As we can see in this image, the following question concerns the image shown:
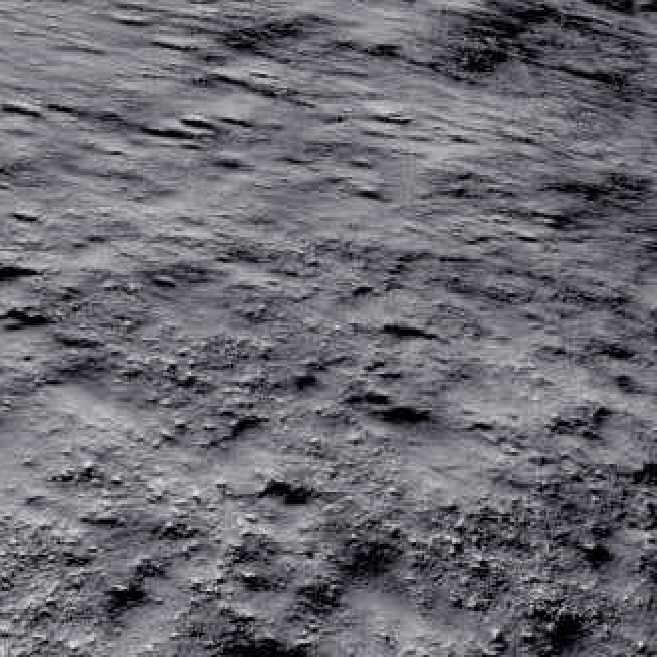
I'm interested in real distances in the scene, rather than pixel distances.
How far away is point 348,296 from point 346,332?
101 centimetres

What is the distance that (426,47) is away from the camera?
81.6ft

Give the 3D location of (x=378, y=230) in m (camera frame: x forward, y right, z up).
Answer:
(13.37, 0.90, 1.98)

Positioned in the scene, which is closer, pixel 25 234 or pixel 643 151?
pixel 25 234

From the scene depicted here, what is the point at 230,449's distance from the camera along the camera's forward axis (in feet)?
25.2

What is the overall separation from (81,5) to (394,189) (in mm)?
12379

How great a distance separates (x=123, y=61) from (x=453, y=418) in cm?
1317

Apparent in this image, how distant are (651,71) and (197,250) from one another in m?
26.5

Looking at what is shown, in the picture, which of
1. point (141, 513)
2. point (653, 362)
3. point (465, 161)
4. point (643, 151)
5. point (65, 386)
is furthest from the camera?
point (643, 151)

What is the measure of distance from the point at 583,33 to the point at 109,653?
34.7m

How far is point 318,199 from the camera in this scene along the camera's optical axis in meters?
13.6

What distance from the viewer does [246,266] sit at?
35.5ft

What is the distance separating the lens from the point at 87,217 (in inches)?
408

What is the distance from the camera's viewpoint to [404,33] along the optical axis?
2555 centimetres

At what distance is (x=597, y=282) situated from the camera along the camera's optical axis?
14384mm

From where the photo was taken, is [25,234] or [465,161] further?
[465,161]

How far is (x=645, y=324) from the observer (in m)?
13.6

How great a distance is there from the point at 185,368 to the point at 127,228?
3.43 metres

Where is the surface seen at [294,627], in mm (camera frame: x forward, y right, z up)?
(6293, -369, -2922)

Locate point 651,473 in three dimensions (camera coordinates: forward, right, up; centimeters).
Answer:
(1023, 448, -207)

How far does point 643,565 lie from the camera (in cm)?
877

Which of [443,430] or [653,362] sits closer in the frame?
[443,430]

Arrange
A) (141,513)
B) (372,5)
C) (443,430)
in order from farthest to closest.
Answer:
(372,5) > (443,430) > (141,513)
